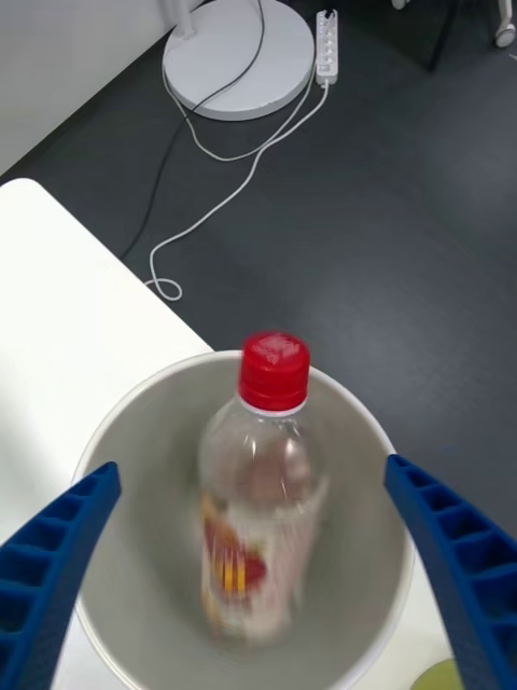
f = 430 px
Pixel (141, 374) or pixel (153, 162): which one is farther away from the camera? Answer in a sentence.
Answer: Of pixel (141, 374) and pixel (153, 162), the one farther from the camera is pixel (153, 162).
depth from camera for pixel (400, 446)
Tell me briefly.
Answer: Looking through the camera, pixel (400, 446) is about 3.9 feet away.
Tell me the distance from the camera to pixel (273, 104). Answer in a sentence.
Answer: The distance between the camera and pixel (273, 104) comes out to 5.1 feet.
